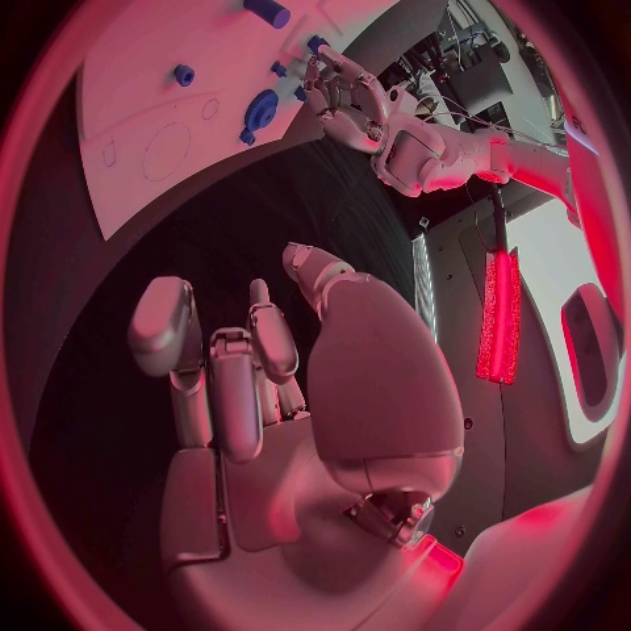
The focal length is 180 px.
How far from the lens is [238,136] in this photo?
0.715 ft

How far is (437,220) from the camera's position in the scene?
100.53 inches

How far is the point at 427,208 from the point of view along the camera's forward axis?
2504 mm
